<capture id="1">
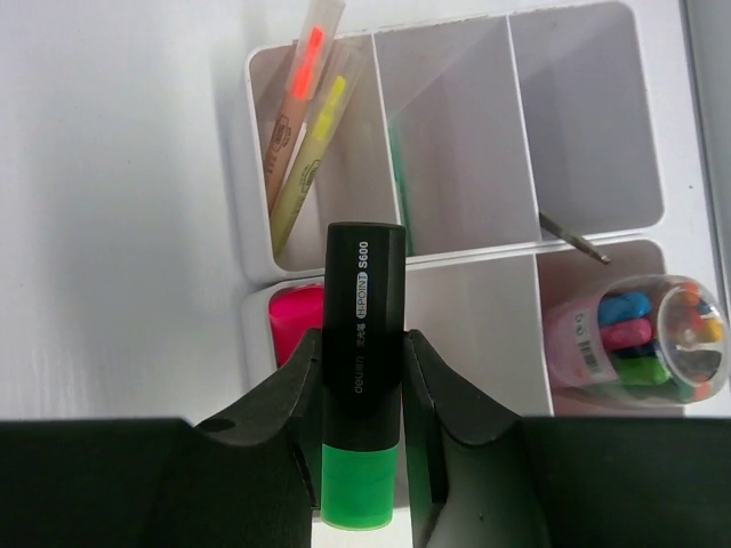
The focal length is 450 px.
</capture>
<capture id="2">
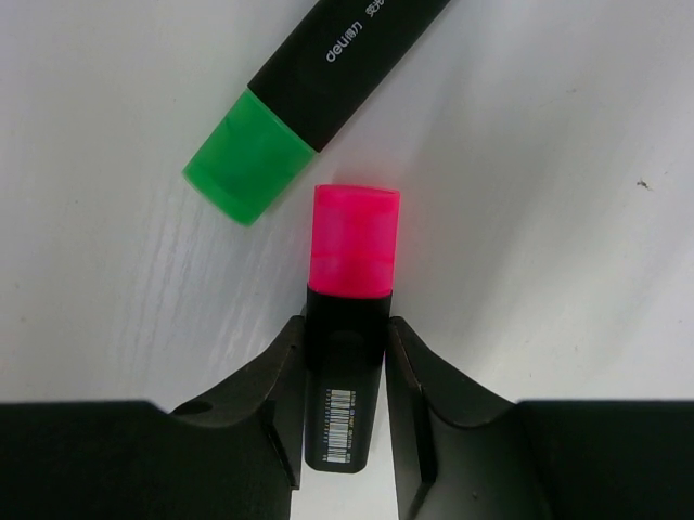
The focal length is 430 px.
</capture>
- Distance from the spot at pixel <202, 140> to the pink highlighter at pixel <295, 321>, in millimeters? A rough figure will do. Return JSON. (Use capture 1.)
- {"answer_mm": 124}
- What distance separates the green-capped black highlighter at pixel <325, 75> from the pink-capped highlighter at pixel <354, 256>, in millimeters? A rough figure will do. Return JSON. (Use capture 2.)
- {"answer_mm": 49}
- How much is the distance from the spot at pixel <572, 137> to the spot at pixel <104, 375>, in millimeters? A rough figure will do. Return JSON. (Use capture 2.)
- {"answer_mm": 179}
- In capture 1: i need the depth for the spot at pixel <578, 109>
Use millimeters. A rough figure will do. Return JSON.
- {"answer_mm": 204}
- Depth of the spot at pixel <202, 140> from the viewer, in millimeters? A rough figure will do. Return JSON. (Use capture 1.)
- {"answer_mm": 235}
